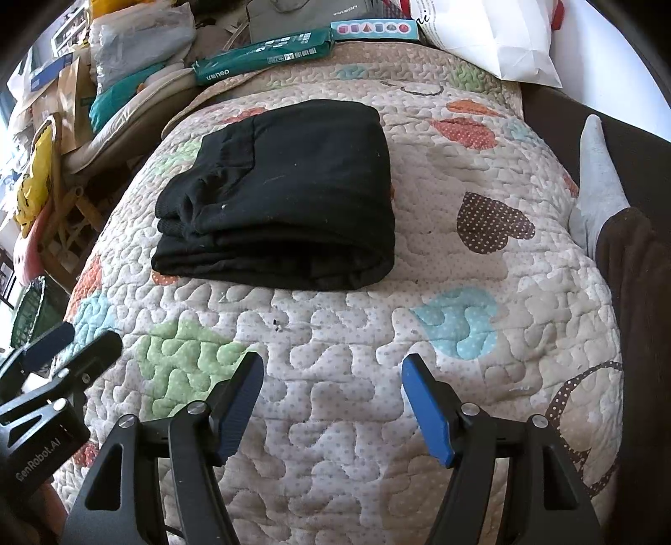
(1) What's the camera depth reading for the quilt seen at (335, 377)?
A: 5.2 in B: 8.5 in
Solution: A
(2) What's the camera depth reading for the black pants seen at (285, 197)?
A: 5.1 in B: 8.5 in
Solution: A
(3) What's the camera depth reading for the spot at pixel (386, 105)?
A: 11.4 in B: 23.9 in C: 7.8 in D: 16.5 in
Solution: A
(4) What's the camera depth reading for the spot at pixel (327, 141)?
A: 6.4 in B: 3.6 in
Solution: A
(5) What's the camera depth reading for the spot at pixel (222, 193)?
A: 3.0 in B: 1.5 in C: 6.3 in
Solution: C
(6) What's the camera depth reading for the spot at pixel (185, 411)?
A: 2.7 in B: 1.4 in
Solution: A
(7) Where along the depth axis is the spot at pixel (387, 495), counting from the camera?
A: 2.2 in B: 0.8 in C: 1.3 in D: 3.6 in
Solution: D
